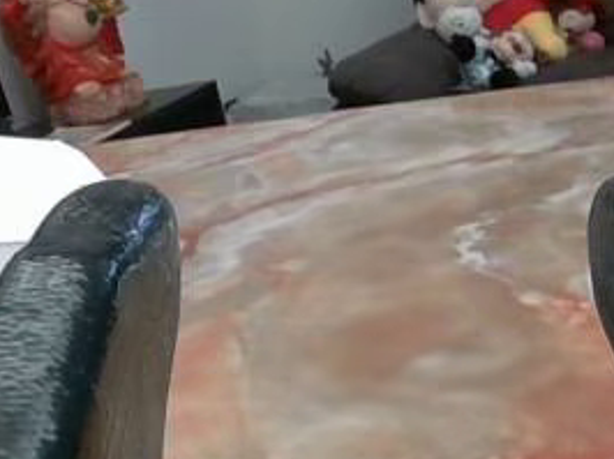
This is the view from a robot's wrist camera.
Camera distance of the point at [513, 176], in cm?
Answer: 55.4
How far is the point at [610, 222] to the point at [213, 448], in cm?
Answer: 26.9
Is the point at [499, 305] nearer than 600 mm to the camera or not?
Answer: yes
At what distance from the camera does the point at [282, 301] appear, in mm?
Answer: 457
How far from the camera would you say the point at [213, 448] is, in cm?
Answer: 34.2
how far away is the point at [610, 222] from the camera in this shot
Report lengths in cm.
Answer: 9.5
